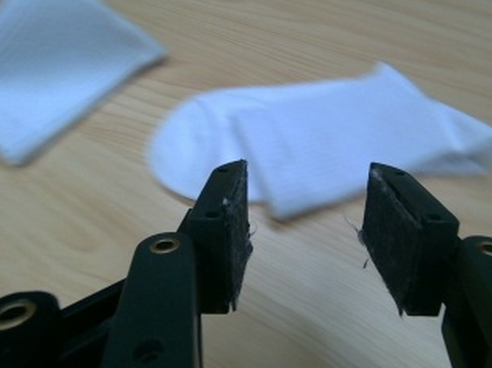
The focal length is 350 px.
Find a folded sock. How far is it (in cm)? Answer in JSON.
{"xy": [325, 147], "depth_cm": 17.8}
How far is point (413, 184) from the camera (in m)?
0.088
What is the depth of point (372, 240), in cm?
9.9
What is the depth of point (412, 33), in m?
0.273
